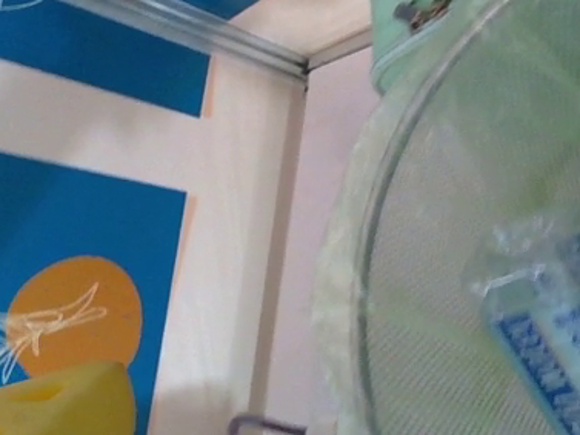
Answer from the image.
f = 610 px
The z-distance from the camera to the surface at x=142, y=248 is 0.83 m.
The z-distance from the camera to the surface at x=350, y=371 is 0.27 m.
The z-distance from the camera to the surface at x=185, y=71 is 0.87 m.
